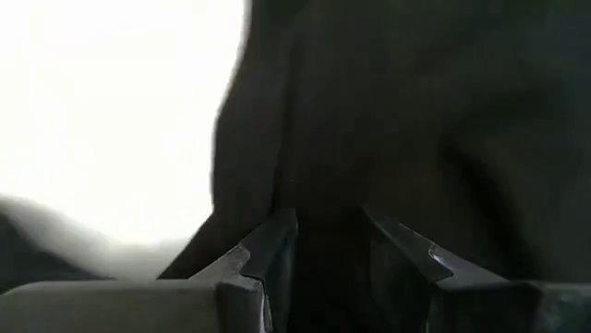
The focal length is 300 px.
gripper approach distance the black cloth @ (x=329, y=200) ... 6 millimeters.
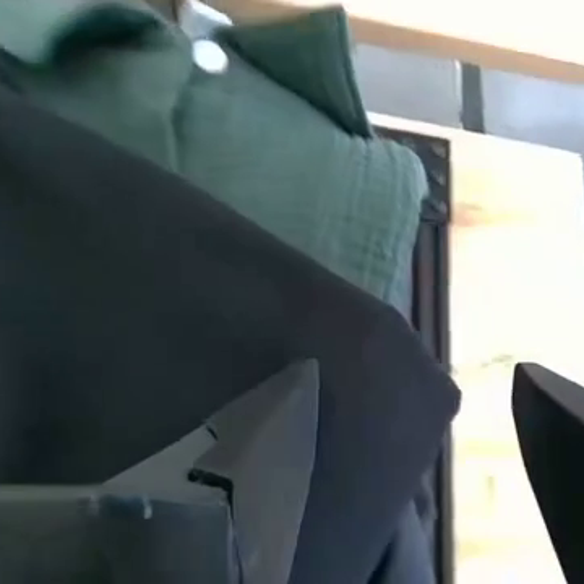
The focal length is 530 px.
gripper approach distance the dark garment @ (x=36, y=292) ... 28 millimeters.
